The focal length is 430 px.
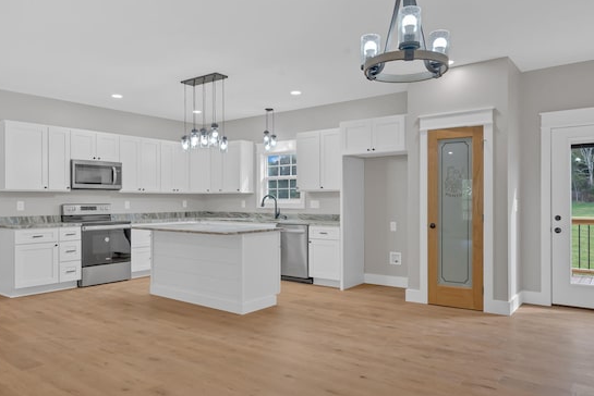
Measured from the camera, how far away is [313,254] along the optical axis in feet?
20.2

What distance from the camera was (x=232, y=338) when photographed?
3.70 meters

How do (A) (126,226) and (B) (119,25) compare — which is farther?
(A) (126,226)

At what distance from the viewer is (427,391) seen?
8.78 ft

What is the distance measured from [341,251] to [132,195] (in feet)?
12.0

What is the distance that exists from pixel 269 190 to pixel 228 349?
428 centimetres

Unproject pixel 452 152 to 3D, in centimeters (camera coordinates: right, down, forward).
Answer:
(172, -50, 481)

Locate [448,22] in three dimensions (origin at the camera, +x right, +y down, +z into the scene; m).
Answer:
(1.26, -1.46, 3.62)

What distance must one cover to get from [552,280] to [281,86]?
3911mm

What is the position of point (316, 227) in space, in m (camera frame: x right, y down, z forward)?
(0.28, 0.42, 6.11)

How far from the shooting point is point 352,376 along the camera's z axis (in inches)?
114

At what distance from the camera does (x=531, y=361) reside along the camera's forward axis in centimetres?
317

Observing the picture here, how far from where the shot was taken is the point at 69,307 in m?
4.85

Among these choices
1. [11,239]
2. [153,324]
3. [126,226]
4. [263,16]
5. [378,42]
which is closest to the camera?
[378,42]

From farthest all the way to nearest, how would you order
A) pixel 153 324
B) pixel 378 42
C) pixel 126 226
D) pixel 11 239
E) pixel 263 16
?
pixel 126 226 → pixel 11 239 → pixel 153 324 → pixel 263 16 → pixel 378 42

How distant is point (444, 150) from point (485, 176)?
0.54 meters

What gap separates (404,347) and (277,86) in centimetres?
355

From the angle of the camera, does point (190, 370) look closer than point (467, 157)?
Yes

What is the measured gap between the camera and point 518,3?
328cm

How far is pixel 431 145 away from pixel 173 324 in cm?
335

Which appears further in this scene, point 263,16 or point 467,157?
point 467,157

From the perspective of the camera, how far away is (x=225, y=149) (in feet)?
17.4

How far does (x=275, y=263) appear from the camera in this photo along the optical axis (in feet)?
15.8
